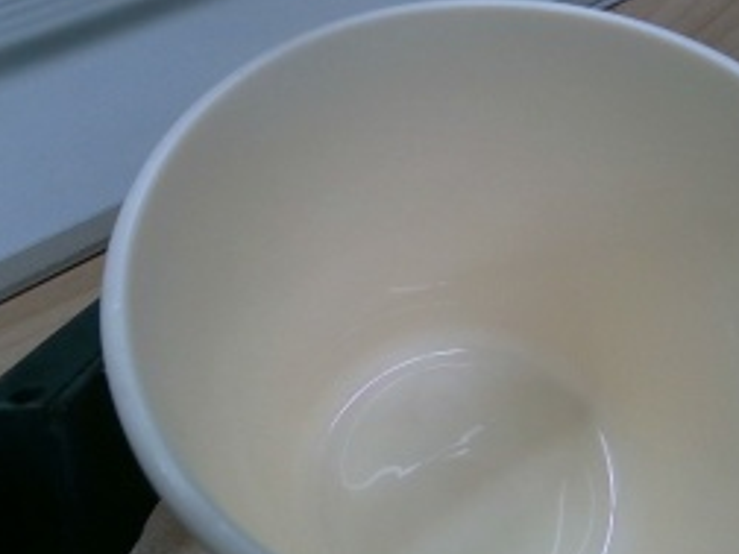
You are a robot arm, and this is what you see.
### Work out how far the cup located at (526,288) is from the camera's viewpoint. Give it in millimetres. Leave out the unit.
122

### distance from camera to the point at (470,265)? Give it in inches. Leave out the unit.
4.8

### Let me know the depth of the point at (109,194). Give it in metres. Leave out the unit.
0.178

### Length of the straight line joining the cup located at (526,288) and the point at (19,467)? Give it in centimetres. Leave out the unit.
8.7

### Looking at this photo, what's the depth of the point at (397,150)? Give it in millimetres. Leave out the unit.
100

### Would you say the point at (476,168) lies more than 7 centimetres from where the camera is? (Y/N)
Y

